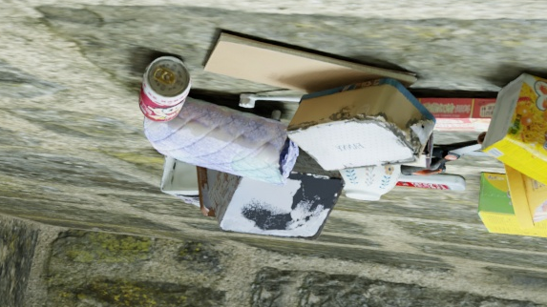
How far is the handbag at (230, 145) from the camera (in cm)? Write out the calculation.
Endpoints: (143, 120), (295, 161)
True size: about 21.0 cm
Apparent size = sqrt((295 - 143)^2 + (161 - 120)^2) = 157 px
Focal length: about 880 px
Depth = focal length * true size / apparent size = 880 * 21.0 / 157 = 117.7 cm
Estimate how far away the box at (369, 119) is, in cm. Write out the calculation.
Endpoints: (287, 133), (435, 119)
True size: about 16.7 cm
Apparent size = sqrt((435 - 287)^2 + (133 - 119)^2) = 149 px
Depth = focal length * true size / apparent size = 880 * 16.7 / 149 = 98.6 cm
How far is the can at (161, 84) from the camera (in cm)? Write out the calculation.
Endpoints: (164, 55), (164, 121)
True size: about 7.9 cm
Apparent size = 121 - 55 = 66 px
Depth = focal length * true size / apparent size = 880 * 7.9 / 66 = 105.3 cm
